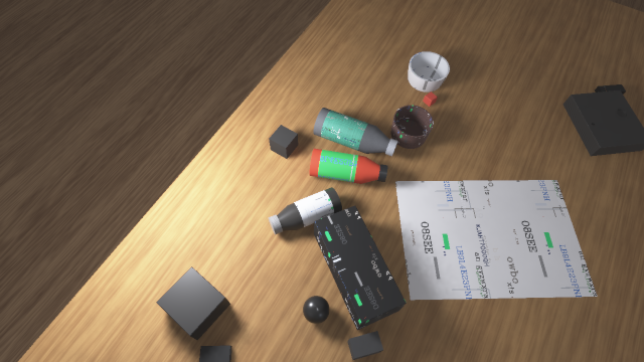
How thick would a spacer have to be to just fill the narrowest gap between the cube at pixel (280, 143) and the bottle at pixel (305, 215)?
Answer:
99 mm
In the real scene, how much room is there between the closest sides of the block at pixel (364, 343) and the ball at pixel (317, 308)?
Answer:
43 mm
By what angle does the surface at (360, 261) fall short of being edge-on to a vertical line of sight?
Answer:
90 deg
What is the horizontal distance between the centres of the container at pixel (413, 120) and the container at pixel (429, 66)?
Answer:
150 mm
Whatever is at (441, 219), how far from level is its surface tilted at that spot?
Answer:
0 deg
